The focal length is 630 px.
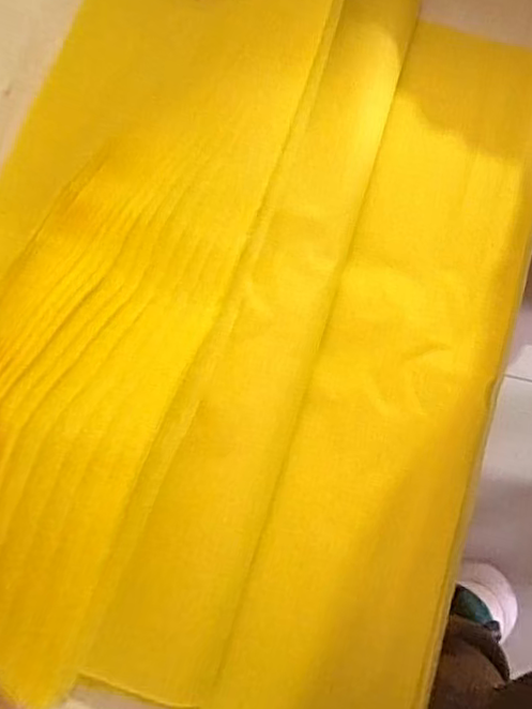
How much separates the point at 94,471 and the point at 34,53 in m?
0.24

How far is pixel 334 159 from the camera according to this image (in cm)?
30.8

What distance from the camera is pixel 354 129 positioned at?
309 millimetres

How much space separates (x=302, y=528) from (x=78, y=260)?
0.16m

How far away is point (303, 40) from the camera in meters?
0.30

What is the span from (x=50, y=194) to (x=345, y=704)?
263 millimetres

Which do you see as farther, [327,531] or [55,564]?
[327,531]

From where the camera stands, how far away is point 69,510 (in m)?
0.28

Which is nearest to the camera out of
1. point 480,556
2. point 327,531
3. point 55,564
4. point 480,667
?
point 55,564

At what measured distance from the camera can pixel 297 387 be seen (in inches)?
12.09

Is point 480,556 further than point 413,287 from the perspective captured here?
Yes

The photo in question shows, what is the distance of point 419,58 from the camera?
314mm

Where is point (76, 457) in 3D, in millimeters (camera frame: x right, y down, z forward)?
(-71, 39, 277)

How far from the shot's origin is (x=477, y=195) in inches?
12.03

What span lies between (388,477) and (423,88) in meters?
0.20

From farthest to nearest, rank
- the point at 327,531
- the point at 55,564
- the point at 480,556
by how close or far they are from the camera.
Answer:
the point at 480,556, the point at 327,531, the point at 55,564

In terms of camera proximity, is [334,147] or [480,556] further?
[480,556]

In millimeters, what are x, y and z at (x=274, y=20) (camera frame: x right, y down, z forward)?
(6, -170, 308)

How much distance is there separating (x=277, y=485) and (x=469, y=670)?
0.974 feet

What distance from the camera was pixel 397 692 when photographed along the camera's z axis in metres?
0.29

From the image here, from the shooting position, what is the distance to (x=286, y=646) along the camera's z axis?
0.30m

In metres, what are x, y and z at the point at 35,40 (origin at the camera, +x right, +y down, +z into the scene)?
(-0.124, -0.178, 0.367)

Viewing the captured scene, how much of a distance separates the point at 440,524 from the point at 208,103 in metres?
0.23
